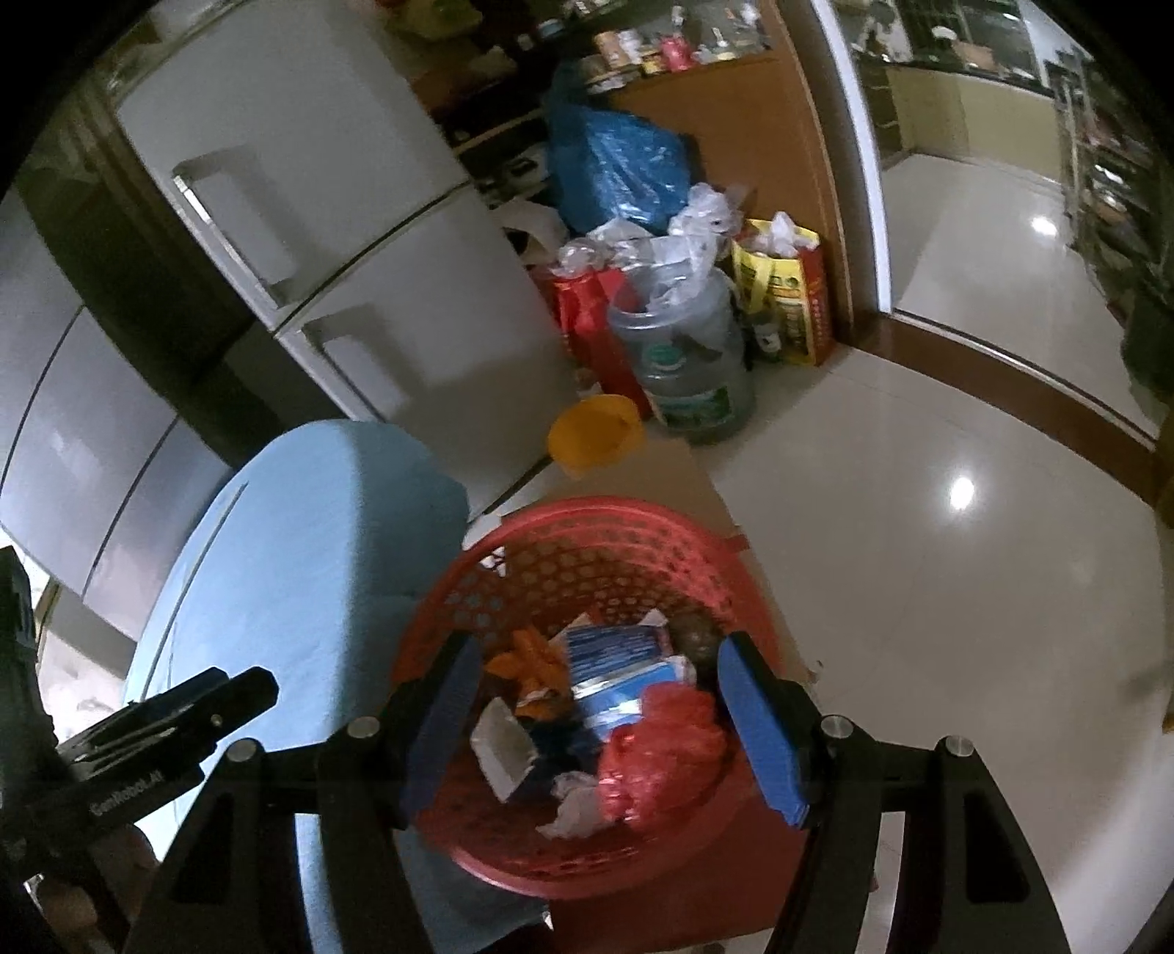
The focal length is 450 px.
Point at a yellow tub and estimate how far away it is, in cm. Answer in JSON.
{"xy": [595, 434], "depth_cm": 92.6}
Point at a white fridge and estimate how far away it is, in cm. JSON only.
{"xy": [331, 243], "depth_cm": 63.1}
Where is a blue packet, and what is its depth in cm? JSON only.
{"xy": [624, 661], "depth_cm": 25.8}
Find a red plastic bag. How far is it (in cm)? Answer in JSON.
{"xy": [661, 749], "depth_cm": 18.9}
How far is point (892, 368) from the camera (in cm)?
91.8
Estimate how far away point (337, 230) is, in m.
0.625
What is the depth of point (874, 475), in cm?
79.5
